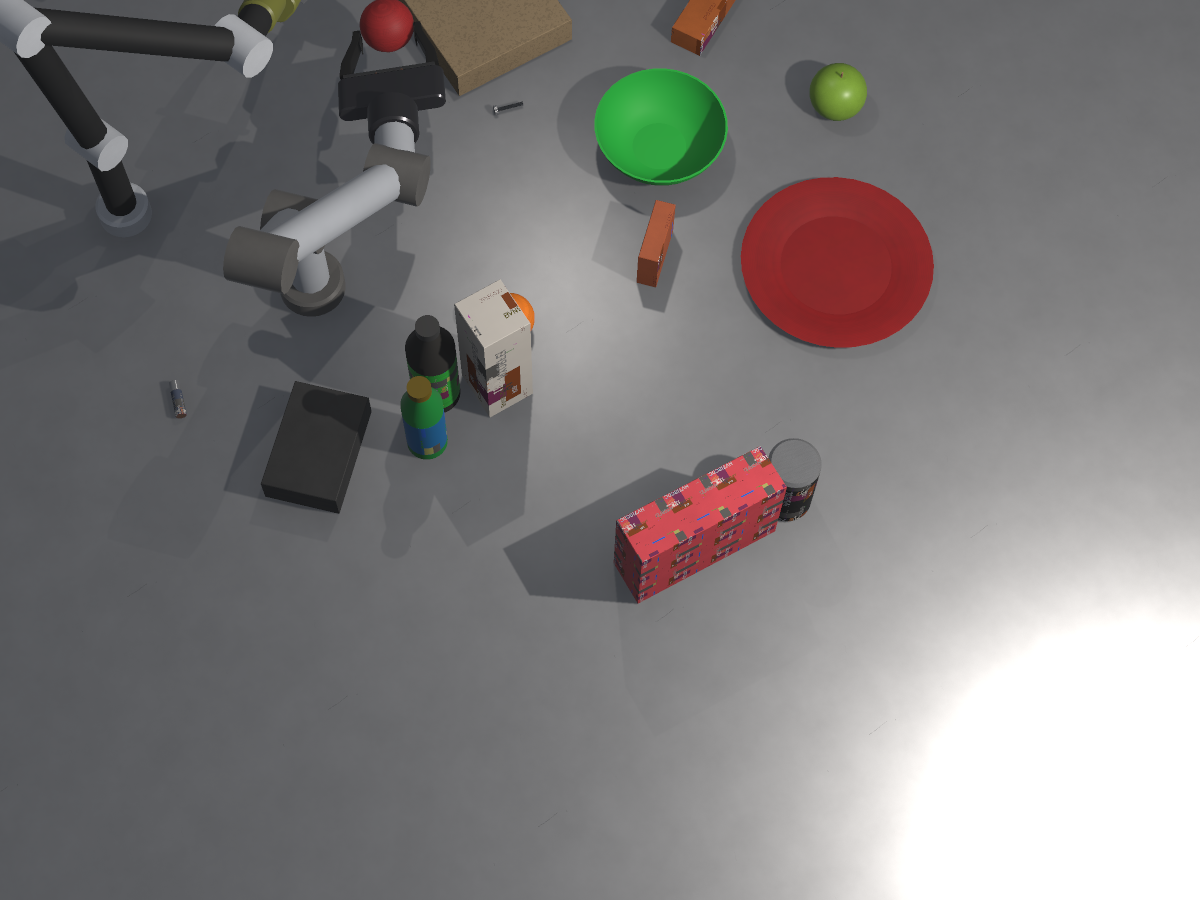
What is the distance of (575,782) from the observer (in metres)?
2.43

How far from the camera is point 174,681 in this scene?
247.5 cm

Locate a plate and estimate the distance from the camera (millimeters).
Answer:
(837, 262), 2714 millimeters

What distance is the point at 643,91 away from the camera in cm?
278.5

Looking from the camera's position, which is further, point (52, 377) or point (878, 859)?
point (52, 377)

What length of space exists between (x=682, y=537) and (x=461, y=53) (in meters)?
0.81

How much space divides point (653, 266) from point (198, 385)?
2.015ft

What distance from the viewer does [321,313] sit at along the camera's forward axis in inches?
105.00

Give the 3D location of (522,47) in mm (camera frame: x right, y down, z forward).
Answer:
(-107, -558, 2797)

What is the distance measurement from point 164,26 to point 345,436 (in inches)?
21.67

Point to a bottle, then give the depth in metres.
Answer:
[423, 419], 2.486 metres

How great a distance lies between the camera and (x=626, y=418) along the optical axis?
262.3 centimetres

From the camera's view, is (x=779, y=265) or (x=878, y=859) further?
(x=779, y=265)

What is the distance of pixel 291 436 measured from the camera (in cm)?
255.7

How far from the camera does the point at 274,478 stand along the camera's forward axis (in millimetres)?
2534

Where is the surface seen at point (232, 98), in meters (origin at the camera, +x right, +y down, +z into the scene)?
(-0.511, -0.489, 2.806)

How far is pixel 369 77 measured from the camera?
105.62 inches

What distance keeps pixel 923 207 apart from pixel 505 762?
95.4cm

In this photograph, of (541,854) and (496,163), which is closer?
(541,854)
